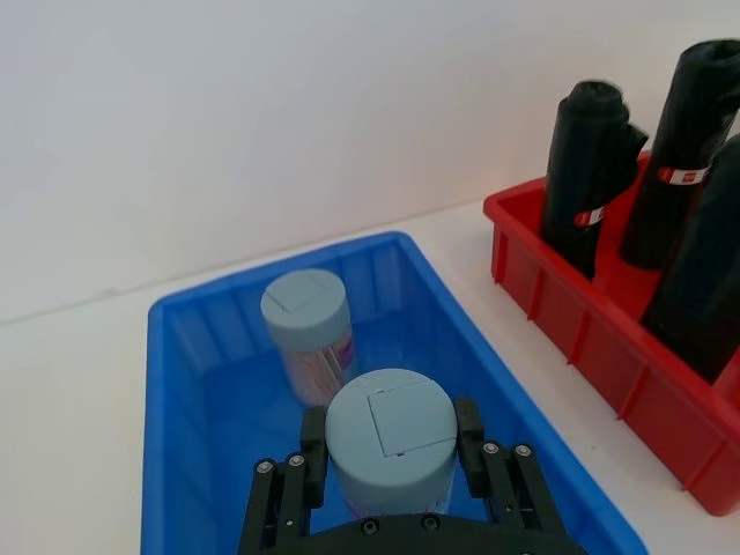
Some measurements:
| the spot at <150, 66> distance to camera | 30.0 centimeters |
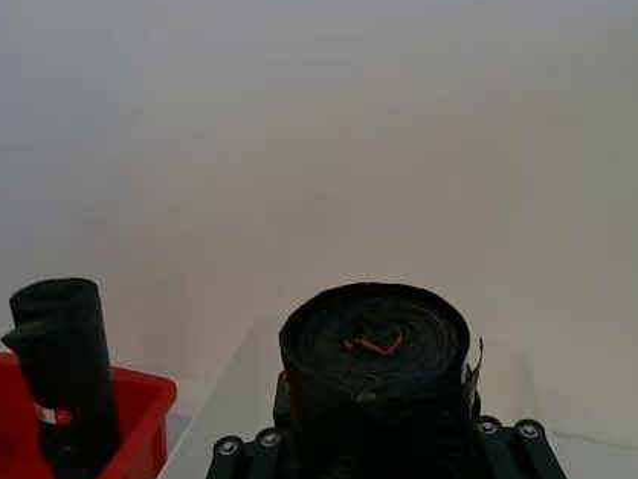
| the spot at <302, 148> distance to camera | 44.0 centimeters |
